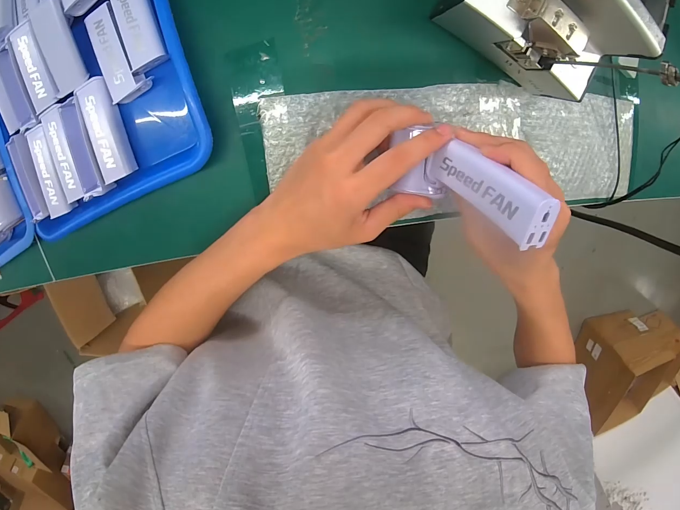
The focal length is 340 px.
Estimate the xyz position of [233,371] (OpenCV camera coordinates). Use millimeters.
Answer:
(-88, 96, 254)

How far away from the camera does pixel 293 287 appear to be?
36.1cm

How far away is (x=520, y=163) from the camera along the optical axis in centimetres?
17.8

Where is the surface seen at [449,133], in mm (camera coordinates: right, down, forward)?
(77, -85, 214)

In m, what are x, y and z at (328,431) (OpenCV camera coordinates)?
(-0.007, 0.109, 0.185)

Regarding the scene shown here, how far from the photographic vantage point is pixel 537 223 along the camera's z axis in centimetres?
16.0

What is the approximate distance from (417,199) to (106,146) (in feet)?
0.898

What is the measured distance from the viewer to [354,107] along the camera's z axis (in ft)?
0.724

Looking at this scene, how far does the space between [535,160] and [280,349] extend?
0.249m

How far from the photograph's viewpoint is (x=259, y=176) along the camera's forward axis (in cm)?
29.0

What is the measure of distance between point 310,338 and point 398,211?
0.394ft

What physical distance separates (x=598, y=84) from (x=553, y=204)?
10.38 inches

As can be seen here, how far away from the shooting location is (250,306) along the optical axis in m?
0.354

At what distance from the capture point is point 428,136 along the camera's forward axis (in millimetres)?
209

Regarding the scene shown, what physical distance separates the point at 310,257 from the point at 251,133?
0.158 metres

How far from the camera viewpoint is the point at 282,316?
0.966 ft

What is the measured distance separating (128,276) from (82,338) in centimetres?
27.0

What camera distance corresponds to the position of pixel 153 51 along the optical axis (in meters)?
0.205
